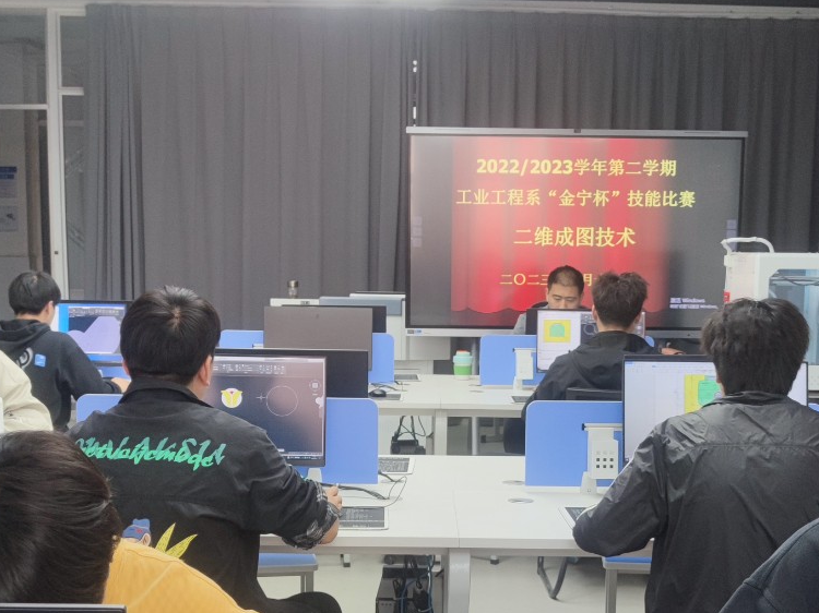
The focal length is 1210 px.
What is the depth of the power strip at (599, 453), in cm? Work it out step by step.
Opposite edges: (603, 423), (600, 493)
Real size ≈ 18.9 cm
Size in the image = √((603 − 600)² + (493 − 423)²) = 70 px
Distance = focal length × real size ÷ size in the image = 1210 × 18.9 ÷ 70 = 326.7 cm
